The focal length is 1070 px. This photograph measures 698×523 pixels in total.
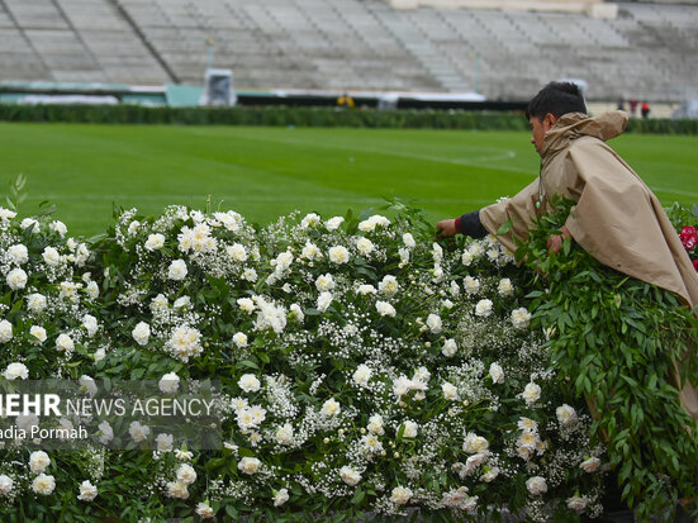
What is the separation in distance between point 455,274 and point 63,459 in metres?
2.14

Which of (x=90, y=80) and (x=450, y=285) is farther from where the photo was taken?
(x=90, y=80)

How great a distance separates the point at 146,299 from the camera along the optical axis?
5002 millimetres

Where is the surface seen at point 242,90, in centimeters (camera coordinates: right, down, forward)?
(-506, -814, 5077)

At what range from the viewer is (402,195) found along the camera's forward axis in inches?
599

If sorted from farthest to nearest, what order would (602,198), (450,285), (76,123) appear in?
1. (76,123)
2. (450,285)
3. (602,198)

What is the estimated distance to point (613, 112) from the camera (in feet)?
15.4

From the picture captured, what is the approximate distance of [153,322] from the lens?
481 cm

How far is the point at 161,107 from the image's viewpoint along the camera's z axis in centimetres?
3622

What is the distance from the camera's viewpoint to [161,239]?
500 centimetres

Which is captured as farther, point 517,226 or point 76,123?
point 76,123

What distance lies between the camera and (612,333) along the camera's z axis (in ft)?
14.1

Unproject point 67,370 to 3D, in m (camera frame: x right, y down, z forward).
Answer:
(-1.19, 0.46, 4.50)

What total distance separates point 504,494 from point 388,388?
69 cm

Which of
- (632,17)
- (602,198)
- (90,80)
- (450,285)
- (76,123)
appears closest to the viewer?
(602,198)

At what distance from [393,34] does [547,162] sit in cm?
5739

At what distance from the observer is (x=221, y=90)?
1847 inches

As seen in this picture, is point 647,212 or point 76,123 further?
point 76,123

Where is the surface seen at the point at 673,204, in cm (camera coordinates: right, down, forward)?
(182, -32, 603)

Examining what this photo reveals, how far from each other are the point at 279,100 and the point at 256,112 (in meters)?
8.74

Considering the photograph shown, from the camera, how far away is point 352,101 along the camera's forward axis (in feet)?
156

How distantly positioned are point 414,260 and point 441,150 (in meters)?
21.1

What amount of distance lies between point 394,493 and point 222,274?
1340mm
